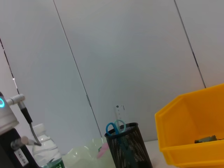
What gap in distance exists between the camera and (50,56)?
857mm

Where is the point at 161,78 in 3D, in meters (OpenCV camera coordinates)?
(0.139, -0.017, 0.629)

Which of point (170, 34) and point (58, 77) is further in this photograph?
point (58, 77)

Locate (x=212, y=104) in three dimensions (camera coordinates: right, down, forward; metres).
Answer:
(0.245, 0.050, 0.531)

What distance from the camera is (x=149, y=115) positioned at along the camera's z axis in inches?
26.40

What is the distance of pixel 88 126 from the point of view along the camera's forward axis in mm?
816

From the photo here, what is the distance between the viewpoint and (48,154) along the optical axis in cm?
48.1

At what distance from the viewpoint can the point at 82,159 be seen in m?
0.538

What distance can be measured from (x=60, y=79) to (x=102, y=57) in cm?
23.0

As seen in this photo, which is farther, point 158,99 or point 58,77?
point 58,77

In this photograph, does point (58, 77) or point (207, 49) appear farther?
point (58, 77)

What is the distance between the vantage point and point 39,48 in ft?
2.896

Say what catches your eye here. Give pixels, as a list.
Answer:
- black mesh pen holder [128,148]

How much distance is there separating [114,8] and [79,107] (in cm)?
38.8

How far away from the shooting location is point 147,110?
0.671m

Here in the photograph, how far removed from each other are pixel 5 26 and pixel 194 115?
887 millimetres

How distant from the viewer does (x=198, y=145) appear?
0.363 m

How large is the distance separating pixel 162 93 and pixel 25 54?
63.1 cm
